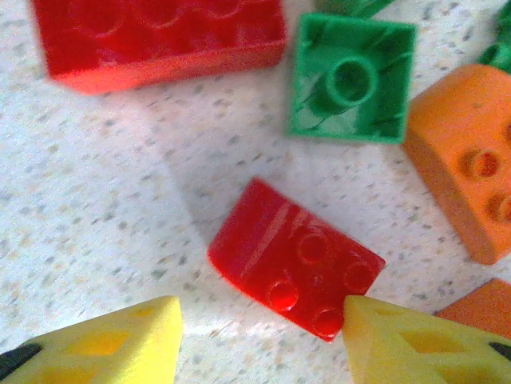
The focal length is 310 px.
1. Does a band rising from the image's bottom edge touch the curved red lego at column 295, row 256 before it touches the green brick at column 351, row 80?
[1] yes
[2] no
1
2. Does nudging the green brick at column 351, row 80 on its right side, as the camera sees it, move it farther or closer, relative to the larger red brick at column 160, row 36?
[1] farther
[2] closer
2
3. If a spotlight sweeping sideways lit the larger red brick at column 160, row 36 first and then the green brick at column 351, row 80, which way was it moving, left or right?
[1] right
[2] left
1
